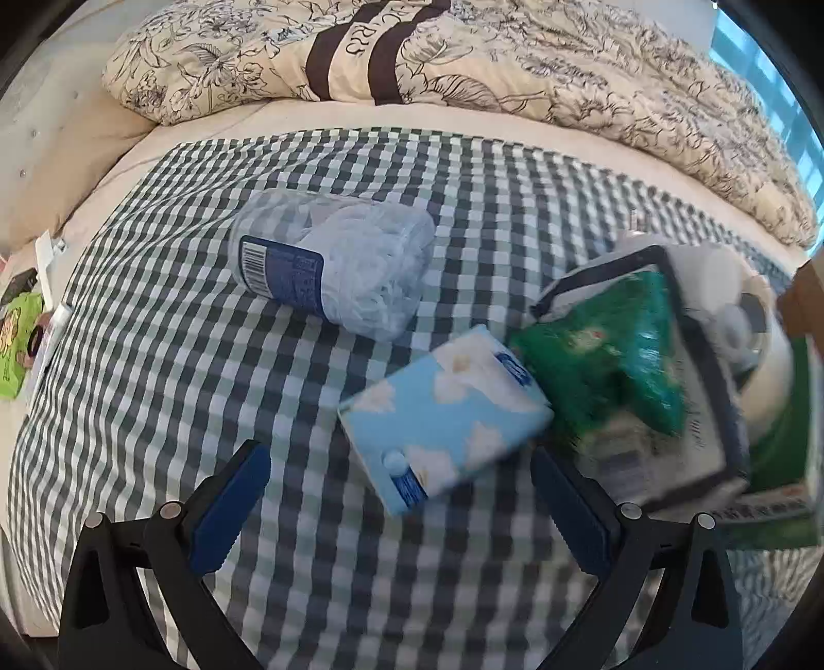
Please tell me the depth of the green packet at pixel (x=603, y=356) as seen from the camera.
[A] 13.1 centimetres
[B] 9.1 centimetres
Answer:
B
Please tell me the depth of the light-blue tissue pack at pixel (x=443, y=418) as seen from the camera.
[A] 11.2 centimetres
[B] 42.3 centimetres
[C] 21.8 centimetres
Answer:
A
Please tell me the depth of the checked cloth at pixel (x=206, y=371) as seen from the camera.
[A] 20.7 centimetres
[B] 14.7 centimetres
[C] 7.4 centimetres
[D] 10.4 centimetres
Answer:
B
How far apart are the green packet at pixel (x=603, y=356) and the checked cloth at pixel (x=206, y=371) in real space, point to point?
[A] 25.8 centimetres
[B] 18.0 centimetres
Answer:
B
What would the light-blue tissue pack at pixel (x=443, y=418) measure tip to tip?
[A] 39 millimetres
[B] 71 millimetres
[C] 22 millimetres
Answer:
B
